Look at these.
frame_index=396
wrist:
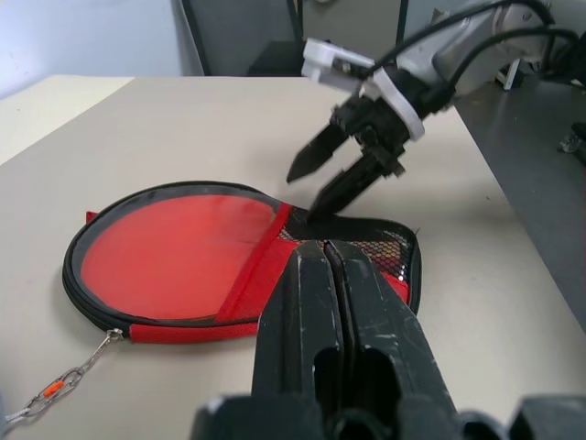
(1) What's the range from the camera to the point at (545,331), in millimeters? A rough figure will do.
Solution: The point at (545,331) is at a depth of 234 mm.
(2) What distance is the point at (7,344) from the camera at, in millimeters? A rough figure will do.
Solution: In camera coordinates, the point at (7,344) has a depth of 244 mm.
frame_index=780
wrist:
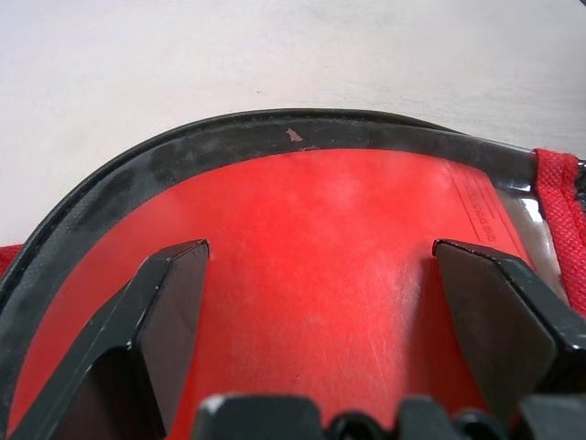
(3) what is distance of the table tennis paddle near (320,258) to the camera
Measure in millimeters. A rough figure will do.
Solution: The table tennis paddle near (320,258) has a depth from the camera of 108 mm.
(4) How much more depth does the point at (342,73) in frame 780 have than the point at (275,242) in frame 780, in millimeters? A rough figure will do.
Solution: The depth of the point at (342,73) in frame 780 exceeds that of the point at (275,242) in frame 780 by 91 mm.
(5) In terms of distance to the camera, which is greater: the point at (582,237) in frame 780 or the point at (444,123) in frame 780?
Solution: Checking the point at (582,237) in frame 780 against the point at (444,123) in frame 780, the farther from the camera turns out to be the point at (444,123) in frame 780.
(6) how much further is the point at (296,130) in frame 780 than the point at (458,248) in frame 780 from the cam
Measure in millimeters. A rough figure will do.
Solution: The additional distance from the camera to the point at (296,130) in frame 780, beyond the point at (458,248) in frame 780, is 48 mm.
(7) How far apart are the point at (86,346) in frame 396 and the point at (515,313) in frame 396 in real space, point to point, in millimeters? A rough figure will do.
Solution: The distance from the point at (86,346) in frame 396 to the point at (515,313) in frame 396 is 293 mm.
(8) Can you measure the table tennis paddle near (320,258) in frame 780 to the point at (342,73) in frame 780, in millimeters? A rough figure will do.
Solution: A string stretched from the table tennis paddle near (320,258) in frame 780 to the point at (342,73) in frame 780 would measure 135 mm.
